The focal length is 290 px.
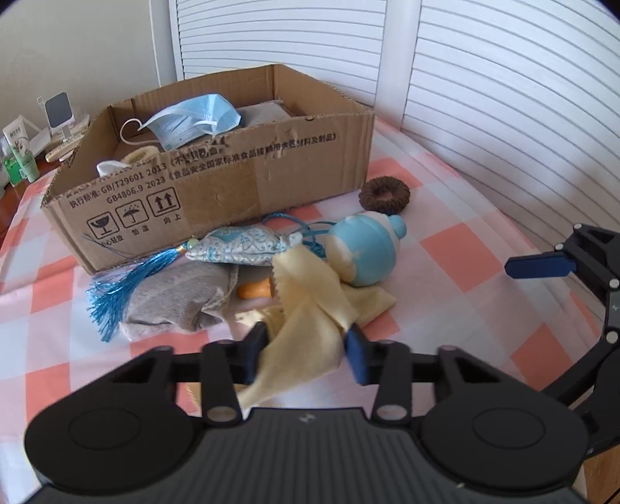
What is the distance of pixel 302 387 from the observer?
0.474ft

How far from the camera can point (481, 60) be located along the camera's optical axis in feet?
0.809

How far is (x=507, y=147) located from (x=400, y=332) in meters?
0.315

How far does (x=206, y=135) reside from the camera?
0.301 m

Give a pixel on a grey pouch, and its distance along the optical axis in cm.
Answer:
[174, 294], 15.5 cm

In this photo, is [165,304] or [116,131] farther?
[116,131]

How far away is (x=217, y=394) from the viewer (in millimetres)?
67

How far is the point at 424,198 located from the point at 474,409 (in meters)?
0.227

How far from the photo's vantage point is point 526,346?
152 millimetres

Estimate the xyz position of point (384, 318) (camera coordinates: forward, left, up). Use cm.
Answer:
(17.5, -4.9, -3.6)

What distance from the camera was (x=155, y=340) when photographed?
16.1cm

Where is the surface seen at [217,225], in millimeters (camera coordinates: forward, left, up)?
(212, 68, 27)

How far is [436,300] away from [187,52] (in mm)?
946

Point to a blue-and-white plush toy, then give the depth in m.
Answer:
(360, 252), 0.160 m

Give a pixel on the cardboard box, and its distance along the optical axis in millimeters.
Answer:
[240,186], 195 millimeters

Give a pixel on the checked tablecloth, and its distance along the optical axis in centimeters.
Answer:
[457, 252], 20.7 centimeters

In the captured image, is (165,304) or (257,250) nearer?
(165,304)

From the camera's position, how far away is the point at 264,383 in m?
0.113

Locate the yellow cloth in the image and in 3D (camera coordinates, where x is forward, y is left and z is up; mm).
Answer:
[310,310], at (138, -2, -24)

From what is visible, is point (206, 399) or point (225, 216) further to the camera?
point (225, 216)

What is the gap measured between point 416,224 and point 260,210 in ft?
0.419

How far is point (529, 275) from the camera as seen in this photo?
0.168 m
